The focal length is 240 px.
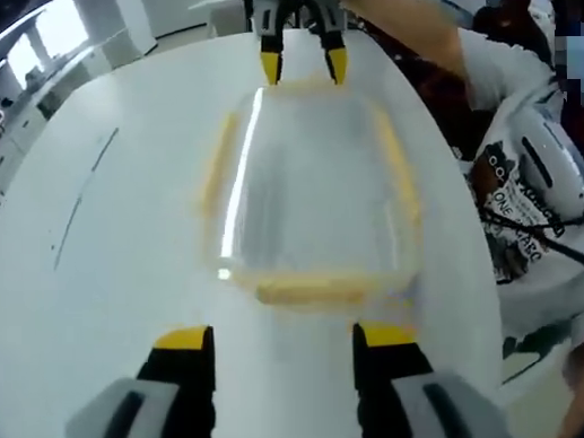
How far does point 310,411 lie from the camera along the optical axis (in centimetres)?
14.6

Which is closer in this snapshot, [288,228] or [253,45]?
[288,228]

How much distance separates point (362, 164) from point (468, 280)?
0.582ft

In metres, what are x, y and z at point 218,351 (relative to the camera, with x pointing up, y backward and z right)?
(-0.114, -0.175, -0.062)

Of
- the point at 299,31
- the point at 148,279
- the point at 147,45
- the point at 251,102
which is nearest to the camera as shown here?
the point at 148,279

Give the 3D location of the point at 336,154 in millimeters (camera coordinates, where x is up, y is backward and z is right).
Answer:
(77, -274, 53)

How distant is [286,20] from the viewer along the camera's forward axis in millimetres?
201

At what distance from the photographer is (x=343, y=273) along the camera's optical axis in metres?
0.204

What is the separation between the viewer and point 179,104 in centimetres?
36.1

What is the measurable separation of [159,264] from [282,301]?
13.2 cm

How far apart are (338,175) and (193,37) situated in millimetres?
4331

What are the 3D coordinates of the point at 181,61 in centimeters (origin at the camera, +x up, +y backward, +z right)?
(42.7, -48.9, -29.4)

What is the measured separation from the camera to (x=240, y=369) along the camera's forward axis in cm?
16.7

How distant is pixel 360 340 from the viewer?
0.091 m

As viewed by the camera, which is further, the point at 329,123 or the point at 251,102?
the point at 251,102

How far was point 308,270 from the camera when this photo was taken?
20.8 cm

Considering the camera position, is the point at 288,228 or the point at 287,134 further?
the point at 287,134

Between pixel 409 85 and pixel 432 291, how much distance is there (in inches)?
15.13

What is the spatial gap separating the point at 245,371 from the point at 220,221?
0.147 m

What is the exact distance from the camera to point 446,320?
0.173m

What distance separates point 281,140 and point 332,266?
0.170m

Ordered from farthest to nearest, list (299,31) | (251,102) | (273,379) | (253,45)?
1. (299,31)
2. (253,45)
3. (251,102)
4. (273,379)

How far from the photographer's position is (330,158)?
0.888 feet
